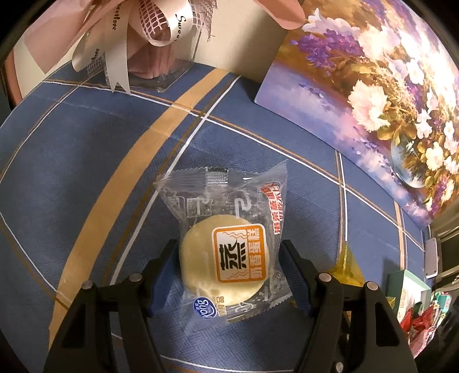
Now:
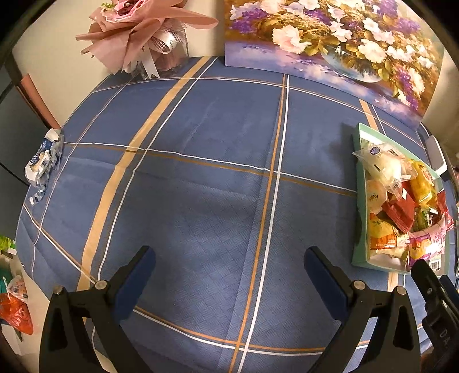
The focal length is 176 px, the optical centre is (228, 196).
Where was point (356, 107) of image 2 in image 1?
[392, 218]
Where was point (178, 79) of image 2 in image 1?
[166, 107]
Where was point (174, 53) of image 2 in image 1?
[174, 47]
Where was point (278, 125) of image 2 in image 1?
hidden
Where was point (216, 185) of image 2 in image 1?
out of view
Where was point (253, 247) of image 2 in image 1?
out of view
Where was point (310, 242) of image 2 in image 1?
out of view
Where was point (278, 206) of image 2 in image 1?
out of view
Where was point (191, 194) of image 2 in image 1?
out of view
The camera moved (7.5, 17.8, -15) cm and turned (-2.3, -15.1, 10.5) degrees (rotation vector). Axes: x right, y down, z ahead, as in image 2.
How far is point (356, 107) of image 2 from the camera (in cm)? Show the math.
Same point in image 1: (392, 218)
Lens distortion: too large to triangulate
Depth ≈ 28.6 cm
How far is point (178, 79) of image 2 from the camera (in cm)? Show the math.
Same point in image 1: (166, 107)
Lens distortion: too large to triangulate
Depth ≈ 34.2 cm
